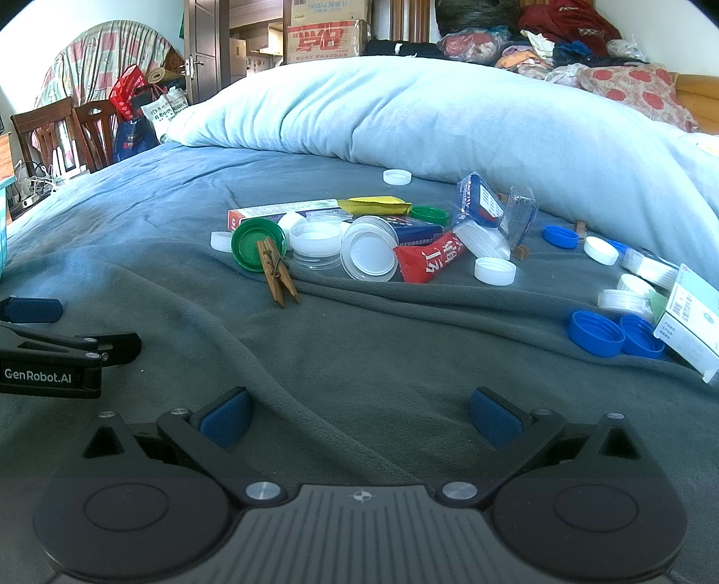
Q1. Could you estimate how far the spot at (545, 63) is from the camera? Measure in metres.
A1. About 1.076 metres from the camera.

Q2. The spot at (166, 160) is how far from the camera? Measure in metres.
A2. Depth: 0.655 metres.

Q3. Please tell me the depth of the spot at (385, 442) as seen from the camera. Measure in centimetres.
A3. Somewhere near 13.0 centimetres.

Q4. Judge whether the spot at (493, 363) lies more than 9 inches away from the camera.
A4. nope

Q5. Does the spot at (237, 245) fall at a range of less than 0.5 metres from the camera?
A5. yep

